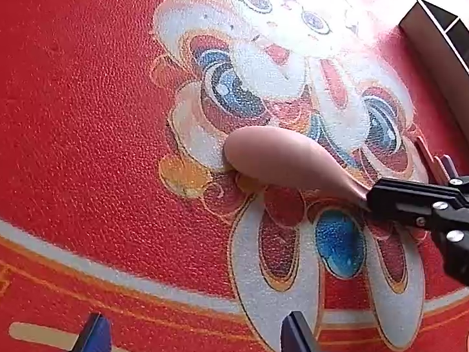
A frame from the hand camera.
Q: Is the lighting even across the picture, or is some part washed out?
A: It is uneven, with bright glare washing out part of the top right.
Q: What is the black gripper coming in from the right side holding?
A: It is holding a pink spoon.
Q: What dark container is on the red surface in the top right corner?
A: Box
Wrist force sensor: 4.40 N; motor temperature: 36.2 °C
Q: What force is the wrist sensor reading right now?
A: 4.40 N
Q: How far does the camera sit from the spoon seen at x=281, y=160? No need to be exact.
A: The depth is 19 cm.
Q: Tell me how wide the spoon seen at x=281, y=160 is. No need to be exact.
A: It measures about 3 cm.
